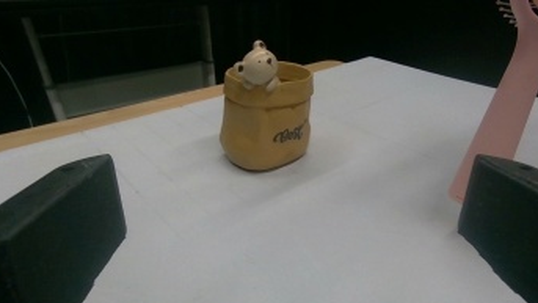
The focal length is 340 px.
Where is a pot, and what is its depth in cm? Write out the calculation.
Location: (265, 124)
Edge pixels: (262, 170), (271, 51)
Apparent size = sqrt((271 - 262)**2 + (170 - 51)**2) = 119 px
True size ~ 9.8 cm
Distance from the camera = focal length * true size / apparent size = 340 * 9.8 / 119 = 28.0 cm
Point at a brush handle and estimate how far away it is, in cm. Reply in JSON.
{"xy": [498, 110], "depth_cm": 20.2}
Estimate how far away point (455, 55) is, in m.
0.650
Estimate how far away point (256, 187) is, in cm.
28.6
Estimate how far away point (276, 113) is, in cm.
27.8
